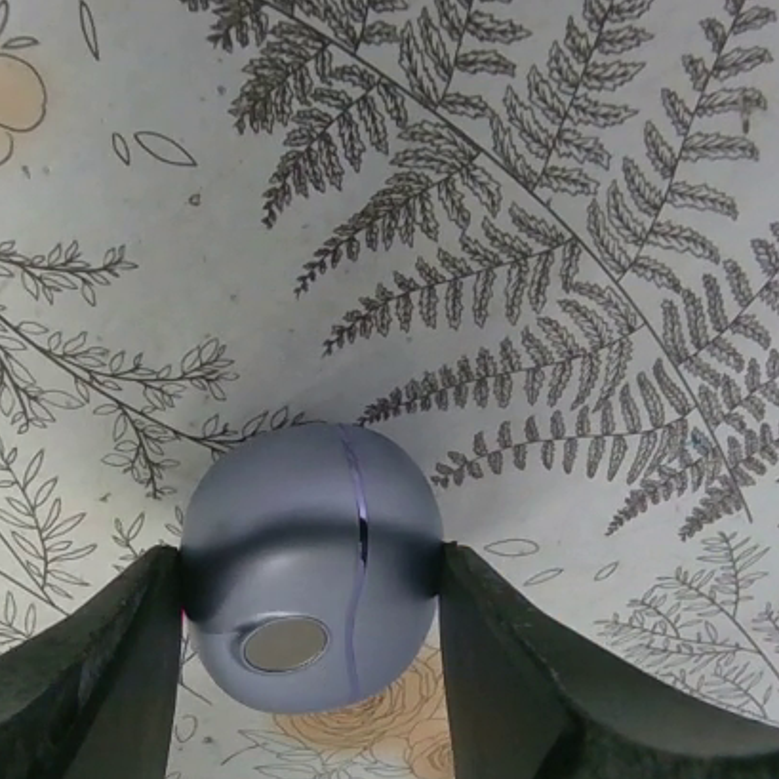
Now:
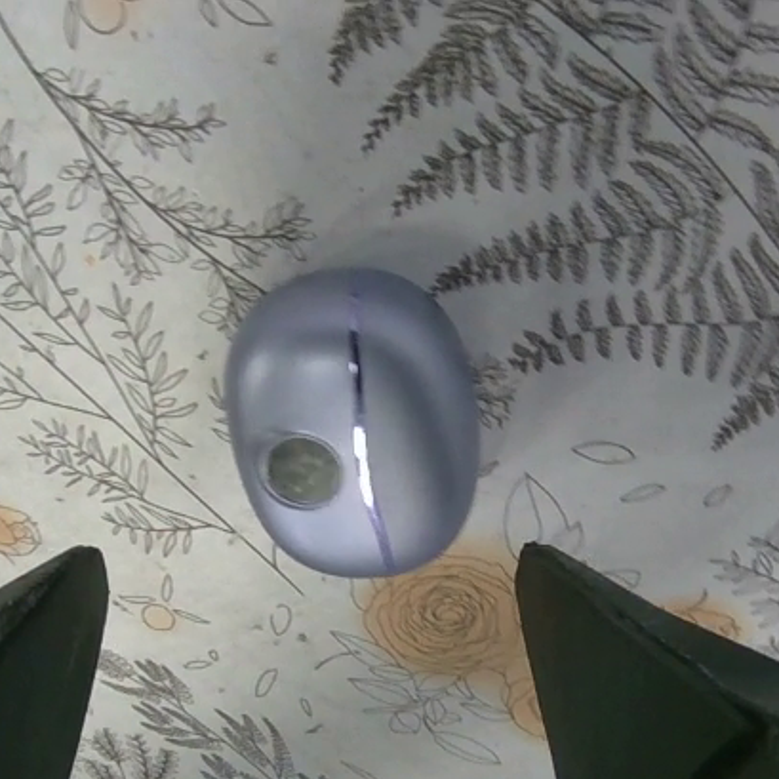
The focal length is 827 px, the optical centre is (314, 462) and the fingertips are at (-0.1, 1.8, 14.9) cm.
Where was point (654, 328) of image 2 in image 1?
[566, 441]
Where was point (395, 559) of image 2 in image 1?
[359, 695]
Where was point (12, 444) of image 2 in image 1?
out of view
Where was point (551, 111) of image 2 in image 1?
[489, 255]
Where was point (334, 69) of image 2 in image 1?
[267, 212]
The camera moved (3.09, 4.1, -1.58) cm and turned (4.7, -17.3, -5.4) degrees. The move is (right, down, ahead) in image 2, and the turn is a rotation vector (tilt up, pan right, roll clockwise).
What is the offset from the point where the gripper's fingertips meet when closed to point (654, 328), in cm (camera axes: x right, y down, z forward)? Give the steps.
Same point in image 1: (566, 441)
Lens distortion: small
Without the rotation = (566, 441) rotated by (-4.7, 17.3, 5.4) degrees = (876, 552)
Parallax in y = 552 − 328 = 224 px
Pixels from centre = 552 − 462 = 90 px
Depth = (focal length × move down − pixels from centre × move ahead) / parallax = (827 × 4.1 − 90 × (-1.58)) / 224 = (3390.7 − (-142.2)) / 224 = 3532.9 / 224 = 15.8 cm
Right of the camera = (x − centre x) × depth / focal length = (654 − 314) × 15.8 / 827 = 6.5 cm
Down from the camera = (y − centre y) × depth / focal length = (328 − 462) × 15.8 / 827 = -2.6 cm
Offset = (right, down, depth) − fingertips = (6.5, -2.6, 15.8) − (-0.1, 1.8, 14.9) = (6.6, -4.4, 0.9) cm
If I closed now, would that point be between the fingertips? no
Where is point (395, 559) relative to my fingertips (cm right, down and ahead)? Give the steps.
Same point in image 1: (359, 695)
Lens distortion: small
Without the rotation = (359, 695) rotated by (-4.7, 17.3, 5.4) degrees = (598, 804)
Parallax in y = 804 − 559 = 245 px
Pixels from centre = 804 − 462 = 342 px
Depth = (focal length × move down − pixels from centre × move ahead) / parallax = (827 × 4.1 − 342 × (-1.58)) / 245 = (3390.7 − (-540.36)) / 245 = 3931.06 / 245 = 16.0 cm
Right of the camera = (x − centre x) × depth / focal length = (395 − 314) × 16.0 / 827 = 1.6 cm
Down from the camera = (y − centre y) × depth / focal length = (559 − 462) × 16.0 / 827 = 1.9 cm
Offset = (right, down, depth) − fingertips = (1.6, 1.9, 16.0) − (-0.1, 1.8, 14.9) = (1.7, 0.1, 1.1) cm
If I closed now, would that point be between the fingertips? maybe
